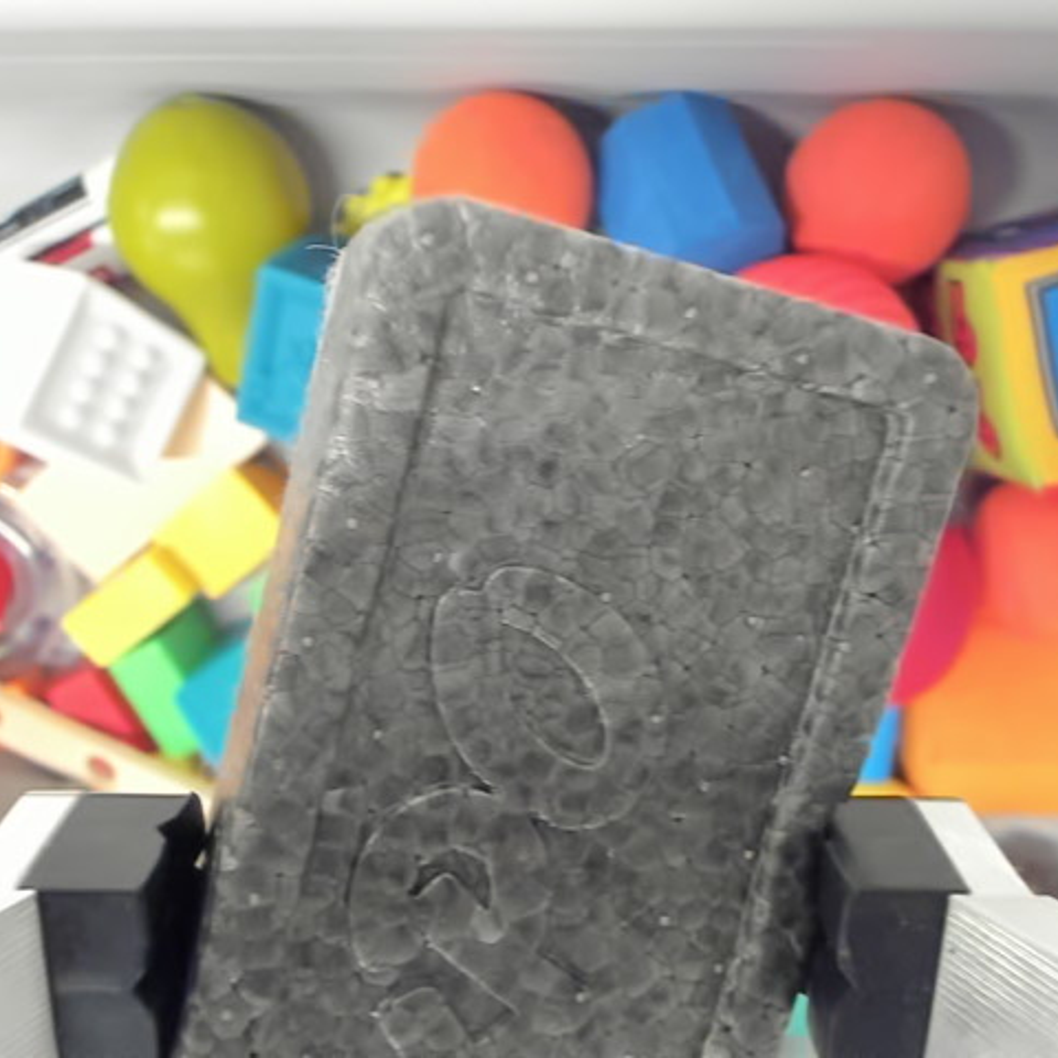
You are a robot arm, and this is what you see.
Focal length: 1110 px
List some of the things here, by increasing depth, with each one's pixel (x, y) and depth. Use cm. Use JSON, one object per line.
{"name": "blue foam block", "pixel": [289, 292], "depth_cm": 34.3}
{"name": "red ball", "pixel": [829, 281], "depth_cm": 34.4}
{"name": "red ball", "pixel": [512, 150], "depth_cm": 34.5}
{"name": "blue foam block", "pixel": [679, 177], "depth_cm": 35.3}
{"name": "red ball", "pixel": [884, 186], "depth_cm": 35.5}
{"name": "red ball", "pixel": [948, 602], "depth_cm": 39.0}
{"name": "blue foam block", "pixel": [208, 697], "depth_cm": 41.2}
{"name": "red cube", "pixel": [89, 695], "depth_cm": 42.9}
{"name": "blue foam block", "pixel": [880, 761], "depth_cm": 43.5}

